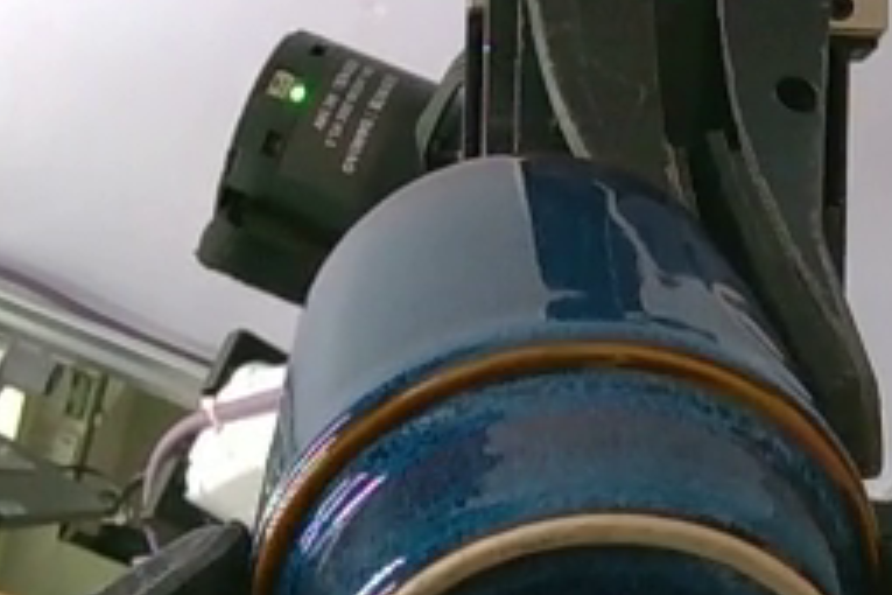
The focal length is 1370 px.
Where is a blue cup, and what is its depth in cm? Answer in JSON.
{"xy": [568, 526], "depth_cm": 10.9}
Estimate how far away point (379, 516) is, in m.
0.117
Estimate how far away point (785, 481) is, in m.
0.122
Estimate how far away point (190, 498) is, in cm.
53.1
